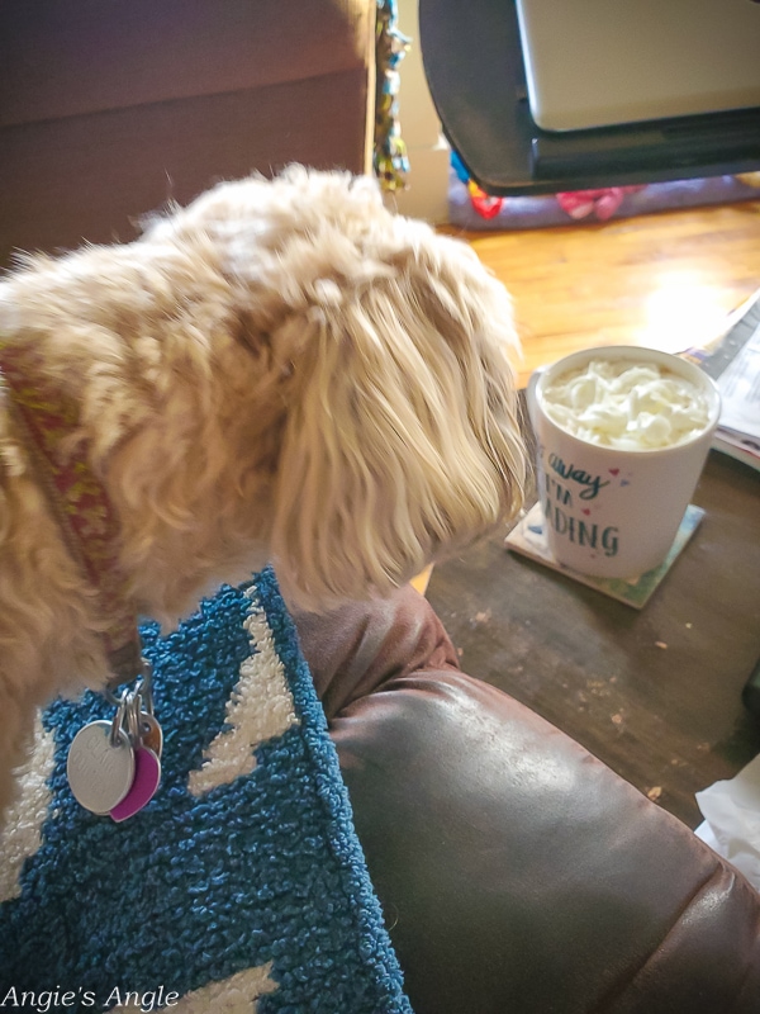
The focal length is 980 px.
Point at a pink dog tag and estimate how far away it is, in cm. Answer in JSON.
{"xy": [139, 785], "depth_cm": 35.8}
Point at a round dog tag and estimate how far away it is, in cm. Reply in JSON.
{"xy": [100, 767], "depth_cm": 36.3}
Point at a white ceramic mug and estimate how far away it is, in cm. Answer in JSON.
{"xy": [613, 481], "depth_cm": 44.4}
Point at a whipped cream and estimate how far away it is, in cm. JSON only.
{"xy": [626, 404], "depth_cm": 45.9}
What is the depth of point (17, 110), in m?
0.55
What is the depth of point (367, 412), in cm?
30.4
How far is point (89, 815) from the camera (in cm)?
36.8
